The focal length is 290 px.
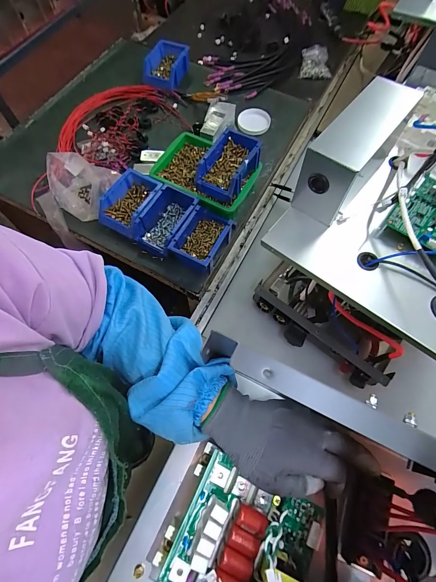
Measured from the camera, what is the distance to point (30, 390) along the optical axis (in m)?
0.19

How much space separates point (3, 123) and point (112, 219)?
157.8 centimetres

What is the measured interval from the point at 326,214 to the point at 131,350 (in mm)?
332

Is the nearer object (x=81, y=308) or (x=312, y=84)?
(x=81, y=308)

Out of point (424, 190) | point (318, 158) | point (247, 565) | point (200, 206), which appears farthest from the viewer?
point (200, 206)

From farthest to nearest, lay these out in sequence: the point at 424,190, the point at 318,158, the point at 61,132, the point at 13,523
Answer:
the point at 61,132
the point at 424,190
the point at 318,158
the point at 13,523

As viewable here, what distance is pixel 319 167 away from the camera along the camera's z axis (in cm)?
38.0

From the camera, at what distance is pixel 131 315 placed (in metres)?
0.30

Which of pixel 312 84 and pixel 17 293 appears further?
pixel 312 84

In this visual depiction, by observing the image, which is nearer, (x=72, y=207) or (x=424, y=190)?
(x=424, y=190)

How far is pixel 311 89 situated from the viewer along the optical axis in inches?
39.36

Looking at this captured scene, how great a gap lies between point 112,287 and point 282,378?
19.3cm

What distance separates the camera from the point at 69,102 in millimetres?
968

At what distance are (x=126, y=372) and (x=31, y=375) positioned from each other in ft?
0.38

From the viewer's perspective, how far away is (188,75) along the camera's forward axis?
1005 millimetres

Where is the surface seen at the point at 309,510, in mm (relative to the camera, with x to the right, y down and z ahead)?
(88, 211, 276)

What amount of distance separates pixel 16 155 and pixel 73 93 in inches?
12.98

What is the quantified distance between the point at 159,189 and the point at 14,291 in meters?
0.57

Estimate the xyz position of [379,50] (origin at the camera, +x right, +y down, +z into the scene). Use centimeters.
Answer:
(55.9, -83.1, 99.3)

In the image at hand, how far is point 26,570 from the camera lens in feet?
0.56

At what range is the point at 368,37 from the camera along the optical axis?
40.32 inches

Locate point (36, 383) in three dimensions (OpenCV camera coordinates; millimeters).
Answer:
(-123, 63, 195)

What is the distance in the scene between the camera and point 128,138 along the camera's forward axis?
82.7cm
